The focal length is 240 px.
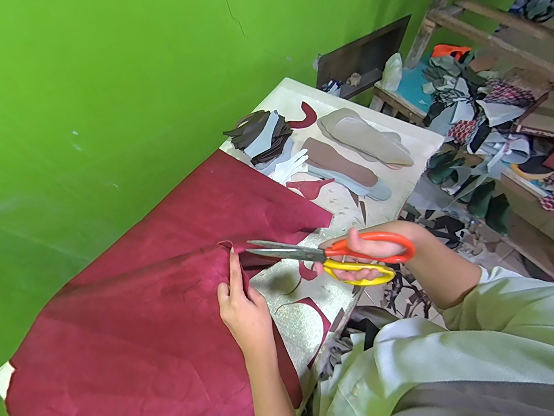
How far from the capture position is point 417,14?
121.6 centimetres

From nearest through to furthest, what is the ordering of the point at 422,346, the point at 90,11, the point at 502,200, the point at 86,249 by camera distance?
1. the point at 422,346
2. the point at 90,11
3. the point at 502,200
4. the point at 86,249

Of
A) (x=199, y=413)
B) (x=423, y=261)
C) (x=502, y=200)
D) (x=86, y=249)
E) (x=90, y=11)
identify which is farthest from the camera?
(x=86, y=249)

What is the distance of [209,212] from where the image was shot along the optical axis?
0.699m

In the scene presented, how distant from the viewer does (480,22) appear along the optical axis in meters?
0.816

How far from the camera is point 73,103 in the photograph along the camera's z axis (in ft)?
2.621

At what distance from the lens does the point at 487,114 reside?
858 millimetres

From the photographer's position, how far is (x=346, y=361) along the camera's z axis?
399 millimetres

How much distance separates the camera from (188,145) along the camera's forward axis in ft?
3.640

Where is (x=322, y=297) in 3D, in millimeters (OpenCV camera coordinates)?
(110, 216, 578)

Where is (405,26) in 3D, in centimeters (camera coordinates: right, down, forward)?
(69.4, -98.3, 129.4)

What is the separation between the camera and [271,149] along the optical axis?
2.336 feet

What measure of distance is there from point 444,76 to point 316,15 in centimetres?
58.7

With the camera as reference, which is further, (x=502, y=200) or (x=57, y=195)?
(x=502, y=200)

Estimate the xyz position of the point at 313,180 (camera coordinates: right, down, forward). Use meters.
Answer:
(0.112, -0.085, 0.734)

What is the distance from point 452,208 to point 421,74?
80.3cm

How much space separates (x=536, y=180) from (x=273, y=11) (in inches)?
44.17

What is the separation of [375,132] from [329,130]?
0.143 m

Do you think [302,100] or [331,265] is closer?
[331,265]

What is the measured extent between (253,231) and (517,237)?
48.84 inches

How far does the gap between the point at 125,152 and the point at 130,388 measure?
2.867ft

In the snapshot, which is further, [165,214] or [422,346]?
[165,214]

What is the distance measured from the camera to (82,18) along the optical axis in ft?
2.230
